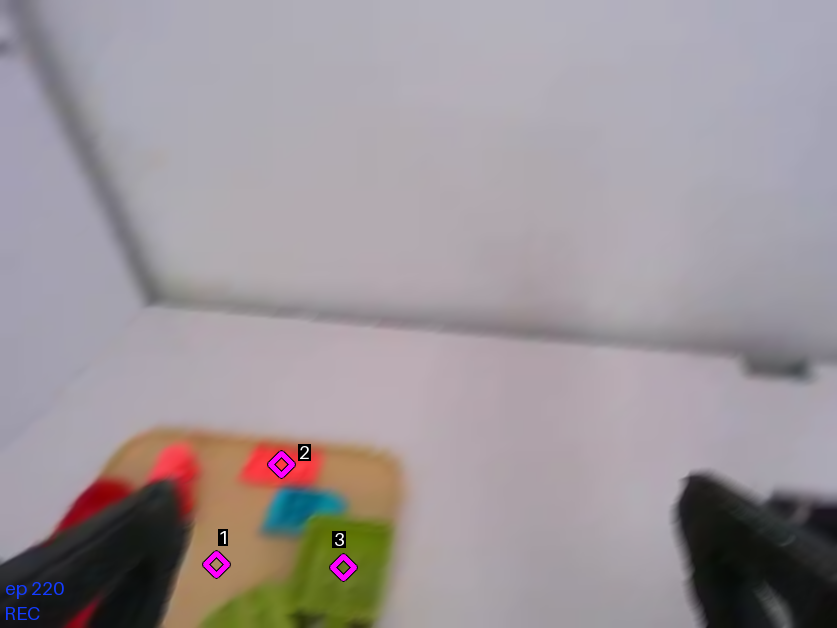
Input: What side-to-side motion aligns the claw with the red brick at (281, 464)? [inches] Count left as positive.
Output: 5
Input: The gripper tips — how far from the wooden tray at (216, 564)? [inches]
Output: 15
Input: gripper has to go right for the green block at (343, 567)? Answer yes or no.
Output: No.
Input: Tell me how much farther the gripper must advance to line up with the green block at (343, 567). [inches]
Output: 7
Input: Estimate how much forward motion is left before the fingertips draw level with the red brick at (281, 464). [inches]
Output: 11
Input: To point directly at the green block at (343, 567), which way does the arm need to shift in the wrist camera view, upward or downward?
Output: down
